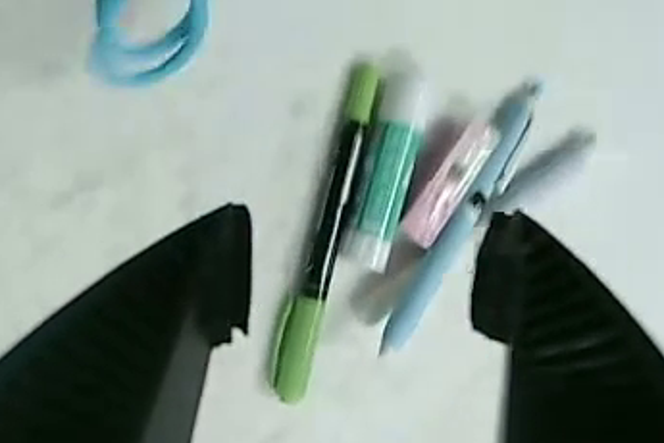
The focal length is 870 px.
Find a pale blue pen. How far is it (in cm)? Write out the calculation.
Location: (512, 120)
Endpoints: (394, 350), (536, 83)
Apparent span = √((536 − 394)² + (350 − 83)²) = 302 px
Real span ≈ 13.9 cm
Distance = focal length × real span ÷ apparent span = 870 × 13.9 ÷ 302 = 40.0 cm
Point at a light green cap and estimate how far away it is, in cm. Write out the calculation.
Location: (303, 312)
Endpoints: (283, 401), (306, 298)
Apparent span = √((306 − 283)² + (401 − 298)²) = 106 px
Real span ≈ 4.0 cm
Distance = focal length × real span ÷ apparent span = 870 × 4.0 ÷ 106 = 32.8 cm
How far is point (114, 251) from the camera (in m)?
0.32
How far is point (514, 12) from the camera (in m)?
0.40
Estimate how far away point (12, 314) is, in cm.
30.5
